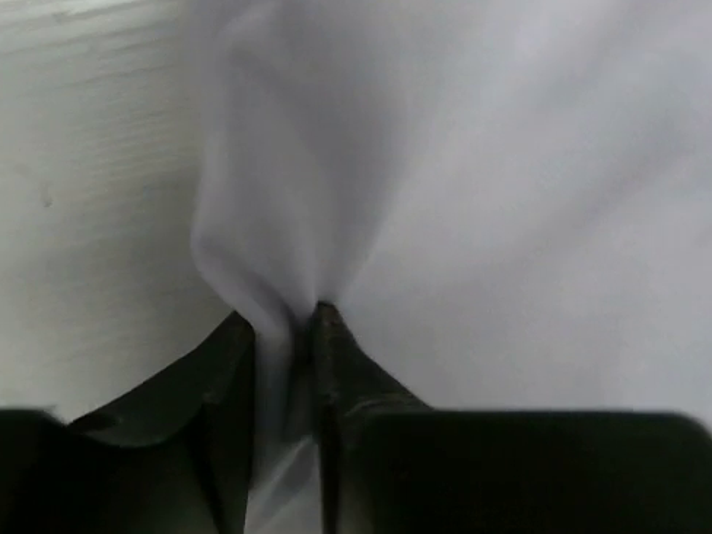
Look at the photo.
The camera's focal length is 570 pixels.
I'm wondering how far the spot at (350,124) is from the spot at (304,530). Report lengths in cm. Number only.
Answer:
12.6
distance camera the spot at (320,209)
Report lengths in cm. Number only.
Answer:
14.2
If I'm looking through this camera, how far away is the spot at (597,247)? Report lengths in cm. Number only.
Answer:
16.7
